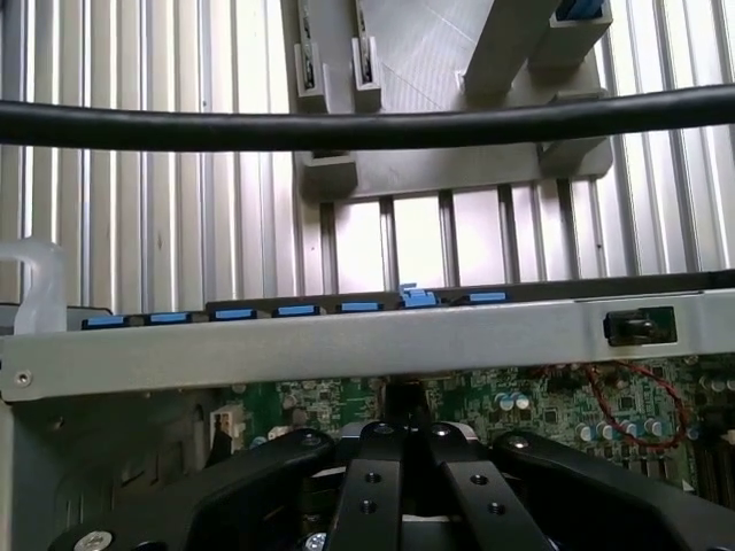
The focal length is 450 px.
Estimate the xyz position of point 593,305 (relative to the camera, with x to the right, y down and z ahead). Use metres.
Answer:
(0.061, 0.007, 0.121)

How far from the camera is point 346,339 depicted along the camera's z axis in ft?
0.39

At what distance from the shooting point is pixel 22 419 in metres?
0.12

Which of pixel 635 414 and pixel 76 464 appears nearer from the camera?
pixel 76 464

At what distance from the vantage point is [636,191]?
301 mm

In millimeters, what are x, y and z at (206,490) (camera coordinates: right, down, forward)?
(-31, 40, 86)

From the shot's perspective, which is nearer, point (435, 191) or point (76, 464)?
point (76, 464)

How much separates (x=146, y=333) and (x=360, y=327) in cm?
5.7

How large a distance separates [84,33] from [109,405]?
28.0cm

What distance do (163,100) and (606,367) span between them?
33.3cm

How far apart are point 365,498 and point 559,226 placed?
0.26m

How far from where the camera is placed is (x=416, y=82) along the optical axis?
0.986 ft

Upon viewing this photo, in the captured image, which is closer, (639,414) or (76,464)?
(76,464)

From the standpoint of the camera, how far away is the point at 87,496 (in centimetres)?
15.2

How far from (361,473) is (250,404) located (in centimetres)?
19.2

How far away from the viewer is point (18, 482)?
12.3 cm

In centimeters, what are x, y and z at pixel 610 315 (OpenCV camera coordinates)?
(6.5, 0.9, 12.0)

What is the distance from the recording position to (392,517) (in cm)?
7.6

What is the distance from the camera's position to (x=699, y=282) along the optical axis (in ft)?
0.90

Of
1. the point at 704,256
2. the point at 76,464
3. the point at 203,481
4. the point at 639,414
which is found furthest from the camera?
the point at 704,256

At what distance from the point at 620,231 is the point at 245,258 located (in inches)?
9.76

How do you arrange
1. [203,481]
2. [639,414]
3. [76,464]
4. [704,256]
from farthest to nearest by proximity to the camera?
[704,256] → [639,414] → [76,464] → [203,481]

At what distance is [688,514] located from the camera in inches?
2.98
